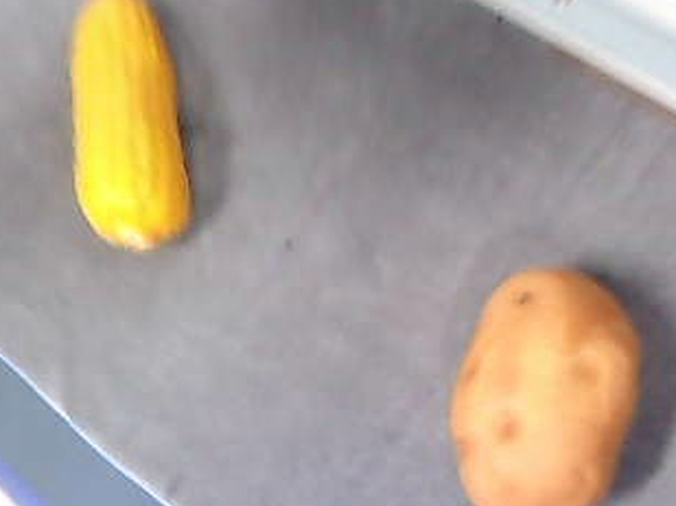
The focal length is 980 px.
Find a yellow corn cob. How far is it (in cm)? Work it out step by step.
Position in the image: (130, 115)
Endpoints: (73, 123), (177, 110)
Span in the image = sqrt((177 - 73)**2 + (123 - 110)**2) = 105 px
Real span ~ 4.6 cm
Distance from the camera = focal length * real span / span in the image = 980 * 4.6 / 105 = 42.9 cm
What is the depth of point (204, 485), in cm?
42.5
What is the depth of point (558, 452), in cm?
32.3
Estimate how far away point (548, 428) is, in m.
0.323
